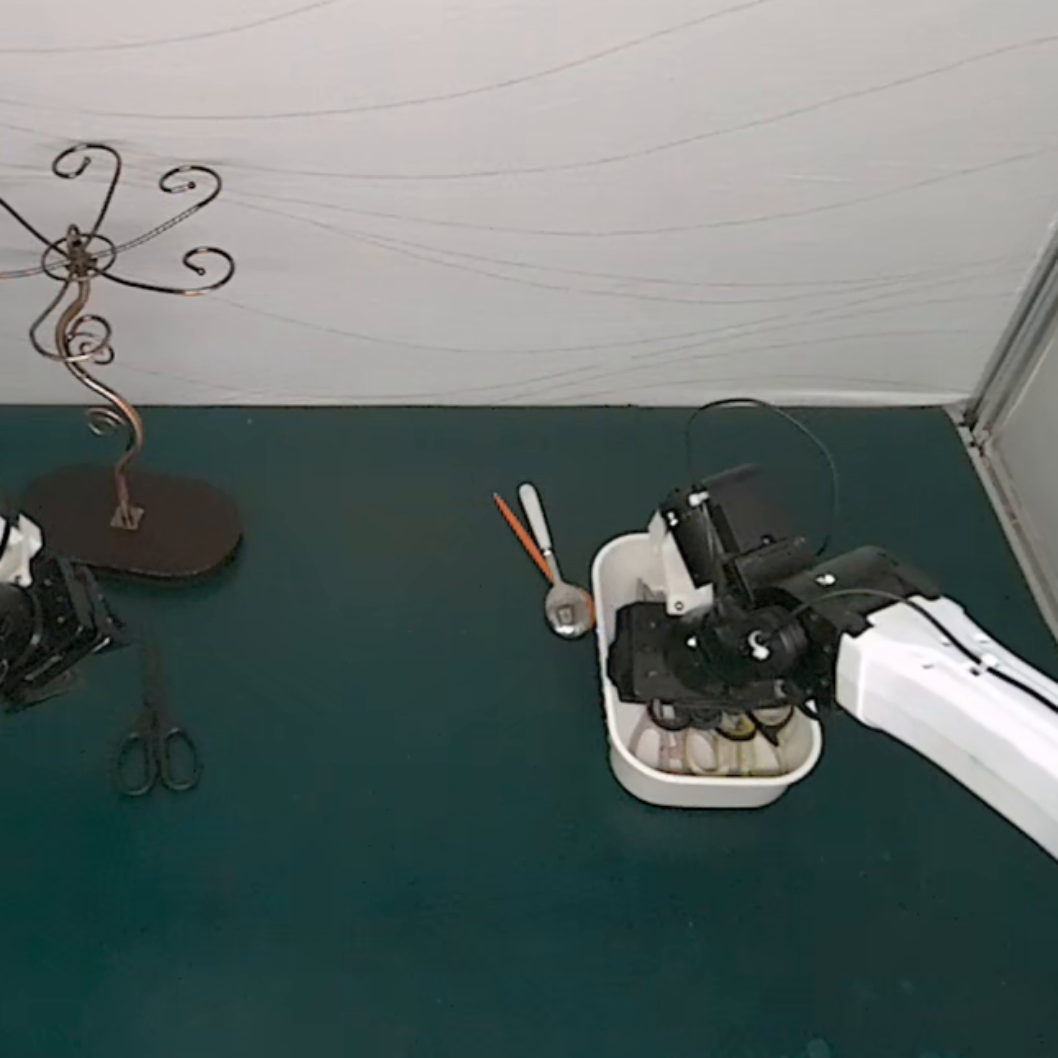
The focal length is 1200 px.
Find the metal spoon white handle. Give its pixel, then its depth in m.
(570, 608), 1.081 m
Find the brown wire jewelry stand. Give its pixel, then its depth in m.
(166, 529), 1.144 m
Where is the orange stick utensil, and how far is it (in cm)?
(515, 523), 115.2 cm
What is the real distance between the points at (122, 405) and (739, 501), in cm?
53.9
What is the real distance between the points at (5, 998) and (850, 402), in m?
1.001
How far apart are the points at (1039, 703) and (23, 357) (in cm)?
64.1
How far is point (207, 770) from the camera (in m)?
0.991
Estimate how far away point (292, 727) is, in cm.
99.3
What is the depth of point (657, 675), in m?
0.795
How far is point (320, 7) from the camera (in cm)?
93.8
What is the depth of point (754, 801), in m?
0.961
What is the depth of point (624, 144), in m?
1.037
